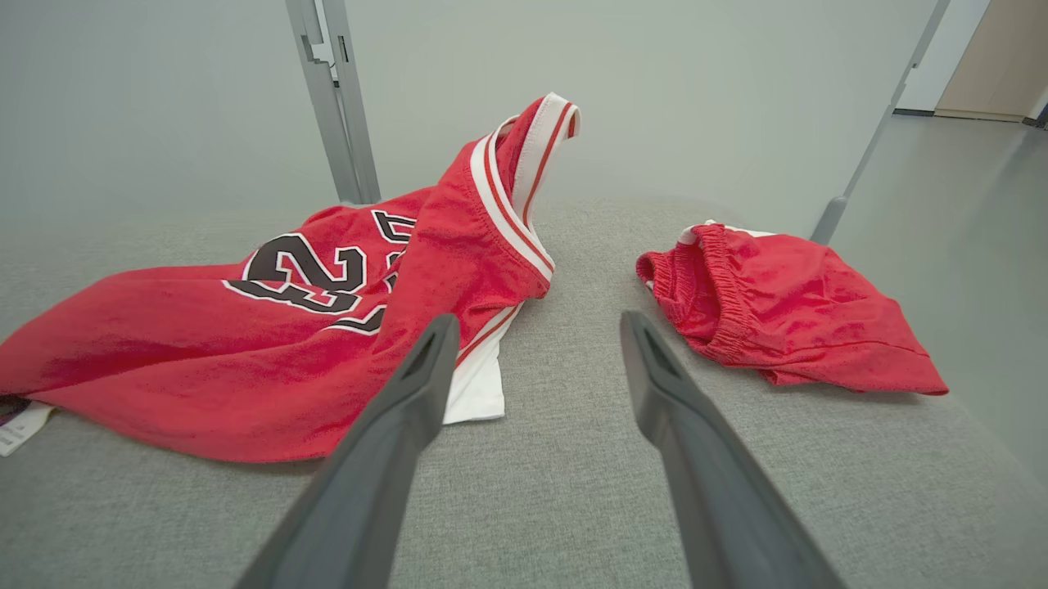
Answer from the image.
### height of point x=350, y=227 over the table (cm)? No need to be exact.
3 cm

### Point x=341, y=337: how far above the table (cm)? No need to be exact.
3 cm

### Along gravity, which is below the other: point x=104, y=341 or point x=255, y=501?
point x=255, y=501

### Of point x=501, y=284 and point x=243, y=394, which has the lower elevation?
point x=243, y=394

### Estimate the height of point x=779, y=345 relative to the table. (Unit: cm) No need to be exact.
3 cm

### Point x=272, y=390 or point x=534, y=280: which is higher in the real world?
point x=534, y=280

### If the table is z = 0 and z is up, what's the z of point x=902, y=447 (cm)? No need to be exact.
0 cm

